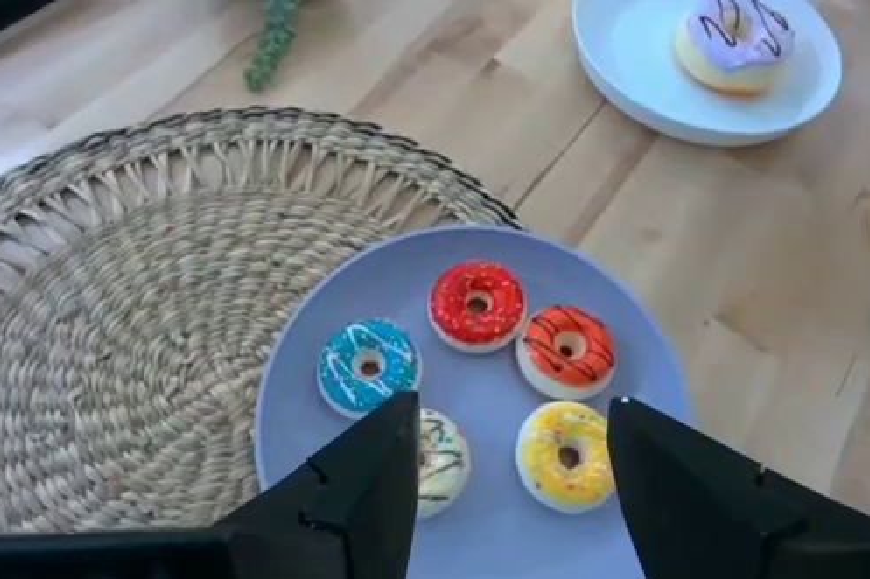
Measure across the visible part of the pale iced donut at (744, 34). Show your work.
True size: about 7.9 cm
Opposite edges: (676, 48), (792, 48)
Apparent size = 792 - 676 = 116 px
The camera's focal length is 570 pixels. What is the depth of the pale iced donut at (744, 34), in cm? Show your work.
Depth = focal length * true size / apparent size = 570 * 7.9 / 116 = 38.8 cm
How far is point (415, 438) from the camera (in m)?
0.093
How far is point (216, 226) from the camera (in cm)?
32.6
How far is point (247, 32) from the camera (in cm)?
40.3
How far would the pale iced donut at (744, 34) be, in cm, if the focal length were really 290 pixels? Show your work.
Depth = focal length * true size / apparent size = 290 * 7.9 / 116 = 19.8 cm
